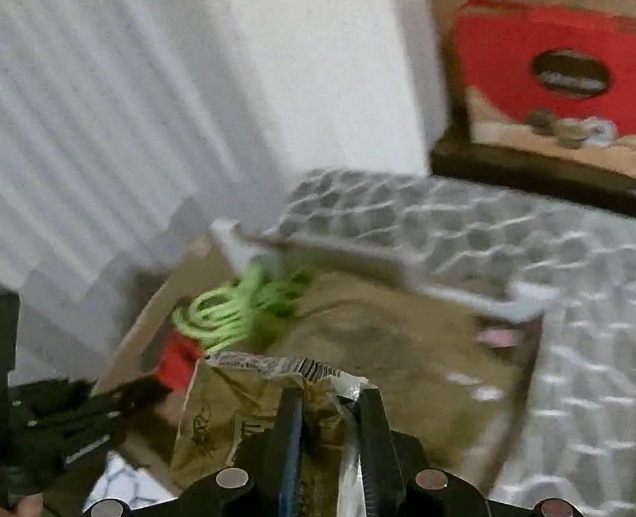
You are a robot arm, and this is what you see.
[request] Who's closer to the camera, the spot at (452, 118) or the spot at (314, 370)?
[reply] spot at (314, 370)
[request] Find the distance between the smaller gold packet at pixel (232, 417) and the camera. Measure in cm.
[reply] 13.8
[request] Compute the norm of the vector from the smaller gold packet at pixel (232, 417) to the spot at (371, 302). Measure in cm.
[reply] 10.9
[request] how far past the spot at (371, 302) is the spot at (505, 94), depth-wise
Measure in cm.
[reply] 31.5
